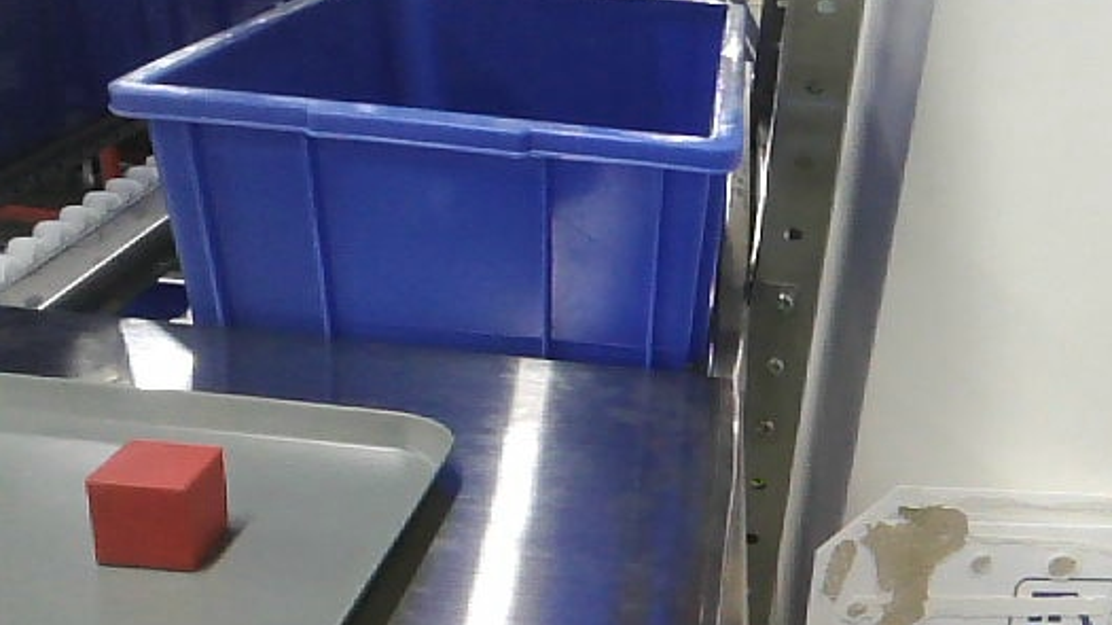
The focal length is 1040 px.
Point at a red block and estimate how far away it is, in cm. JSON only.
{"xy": [157, 507], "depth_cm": 36.3}
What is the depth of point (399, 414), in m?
0.482
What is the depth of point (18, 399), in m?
0.480
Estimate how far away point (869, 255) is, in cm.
81.1
